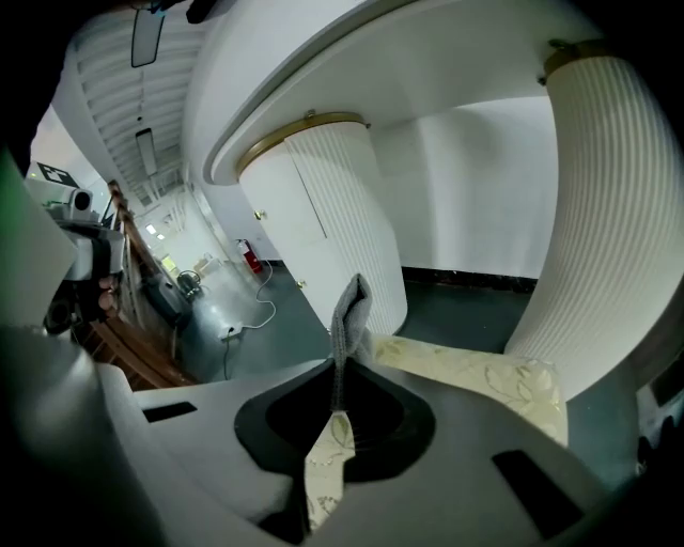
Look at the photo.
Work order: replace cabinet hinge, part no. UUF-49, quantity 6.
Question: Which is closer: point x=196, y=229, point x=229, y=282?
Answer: Point x=229, y=282.

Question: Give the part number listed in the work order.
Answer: UUF-49

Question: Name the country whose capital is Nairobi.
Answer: Nairobi is the capital of Kenya.

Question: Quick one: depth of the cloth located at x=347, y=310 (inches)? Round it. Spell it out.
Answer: Five inches.

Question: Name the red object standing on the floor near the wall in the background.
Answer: A fire extinguisher

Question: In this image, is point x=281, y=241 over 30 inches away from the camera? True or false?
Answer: False.

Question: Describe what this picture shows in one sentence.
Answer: A wide-angle view from a gripper shows grey and patterned fabric in front of a curved white counter with ribbed supports, with a long cluttered room on the left.

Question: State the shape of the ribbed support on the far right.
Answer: It is a rounded, column-like cylinder.

